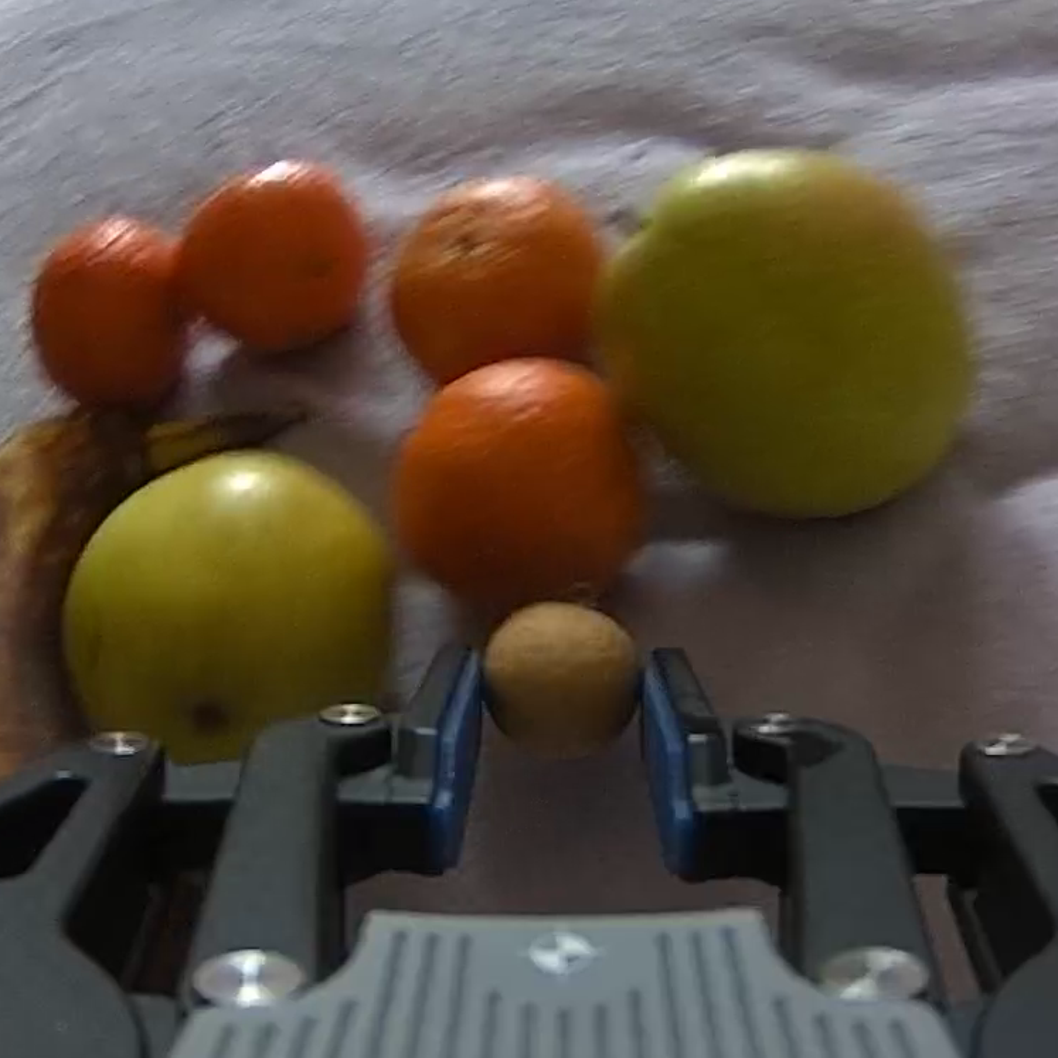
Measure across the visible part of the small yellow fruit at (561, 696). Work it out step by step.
True size: about 2.1 cm
Edges: (561, 604), (561, 757)
Apparent size = 757 - 604 = 153 px
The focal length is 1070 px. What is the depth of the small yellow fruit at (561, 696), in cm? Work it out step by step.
Distance = focal length * true size / apparent size = 1070 * 2.1 / 153 = 14.7 cm
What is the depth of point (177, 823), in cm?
8.5
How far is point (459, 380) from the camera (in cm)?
18.9
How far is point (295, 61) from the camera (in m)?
0.320
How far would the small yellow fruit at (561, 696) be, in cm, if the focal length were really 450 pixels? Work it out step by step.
Distance = focal length * true size / apparent size = 450 * 2.1 / 153 = 6.2 cm
